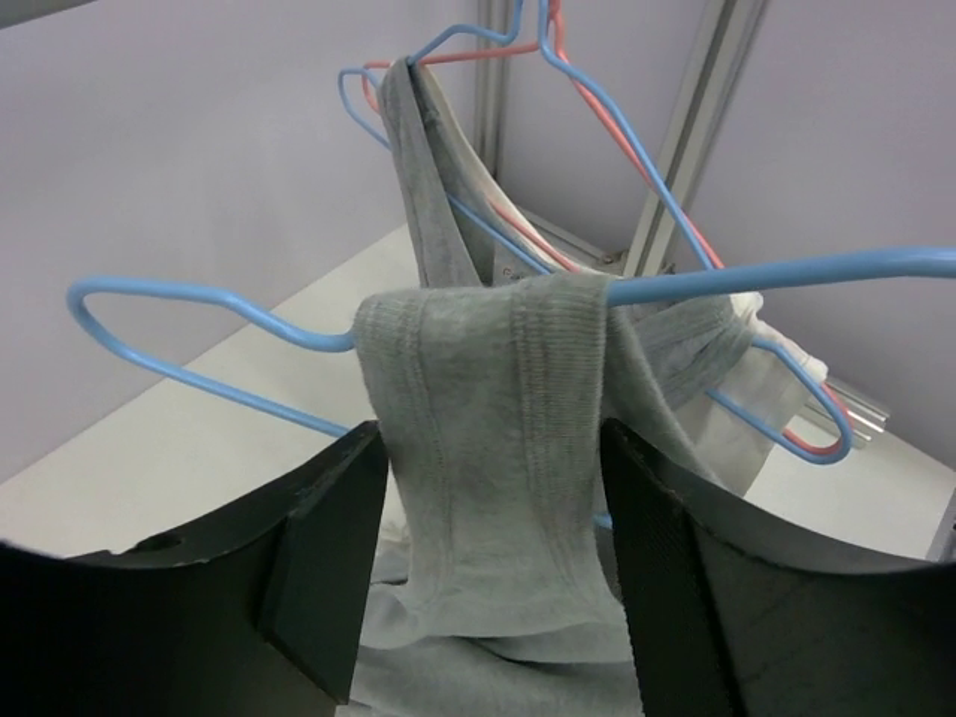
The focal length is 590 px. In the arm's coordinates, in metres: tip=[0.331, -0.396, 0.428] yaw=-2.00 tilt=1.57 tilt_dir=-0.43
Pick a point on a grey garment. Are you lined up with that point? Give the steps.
Grey garment: at (502, 623)
Where the gripper would land if it went straight down: (489, 434)
Error right in the image ≈ 0.006 m
Error up in the image ≈ -0.026 m
Image right, in the arm's axes = (cos(yaw), sin(yaw)) = (cos(-2.00), sin(-2.00)) = (-0.416, -0.909)
Image up, in the arm's axes = (-sin(yaw), cos(yaw)) = (0.909, -0.416)
Move = error right * image right + error up * image up = 0.006 * (-0.416, -0.909) + (-0.026) * (0.909, -0.416) = (-0.026, 0.005) m
New position = tip + move = (0.331, -0.396) + (-0.026, 0.005) = (0.305, -0.391) m
Length of the move = sqrt((-0.026)^2 + 0.005^2) = 0.026 m
Lined up (within 0.02 m)? 0.026 >= 0.02, so no
